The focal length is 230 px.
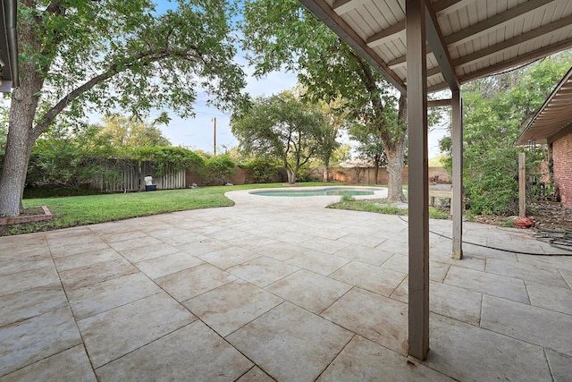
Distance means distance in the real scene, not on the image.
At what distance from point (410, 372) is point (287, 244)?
2.11m

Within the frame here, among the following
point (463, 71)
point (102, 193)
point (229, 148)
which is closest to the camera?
point (463, 71)

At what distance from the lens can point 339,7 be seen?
1.43 m

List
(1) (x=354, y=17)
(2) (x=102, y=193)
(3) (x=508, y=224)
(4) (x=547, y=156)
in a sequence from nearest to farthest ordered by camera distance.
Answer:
(1) (x=354, y=17), (3) (x=508, y=224), (4) (x=547, y=156), (2) (x=102, y=193)

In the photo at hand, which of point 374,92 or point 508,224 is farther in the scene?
point 374,92

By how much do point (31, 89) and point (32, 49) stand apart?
3.34 ft

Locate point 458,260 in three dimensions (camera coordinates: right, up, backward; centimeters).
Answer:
(188, -76, -255)

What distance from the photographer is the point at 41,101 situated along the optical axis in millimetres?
5219

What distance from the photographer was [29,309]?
63.8 inches

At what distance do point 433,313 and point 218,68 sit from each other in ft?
20.2

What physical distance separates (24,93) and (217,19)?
4.06 m

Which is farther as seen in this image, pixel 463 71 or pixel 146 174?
pixel 146 174

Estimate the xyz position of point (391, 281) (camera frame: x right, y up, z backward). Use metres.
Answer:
(0.93, -0.79, -2.05)

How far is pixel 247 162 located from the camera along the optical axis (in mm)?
16969

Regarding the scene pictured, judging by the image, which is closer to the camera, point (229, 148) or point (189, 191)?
point (189, 191)

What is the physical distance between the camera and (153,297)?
1.79 metres

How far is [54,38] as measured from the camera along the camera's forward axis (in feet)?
12.6

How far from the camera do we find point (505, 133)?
9766mm

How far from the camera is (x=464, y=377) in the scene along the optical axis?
106 centimetres

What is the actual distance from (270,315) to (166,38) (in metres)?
5.85

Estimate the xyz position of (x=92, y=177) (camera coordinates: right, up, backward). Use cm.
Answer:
(-779, 54, -939)

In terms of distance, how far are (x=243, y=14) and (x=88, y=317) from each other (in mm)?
7366

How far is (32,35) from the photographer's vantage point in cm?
433
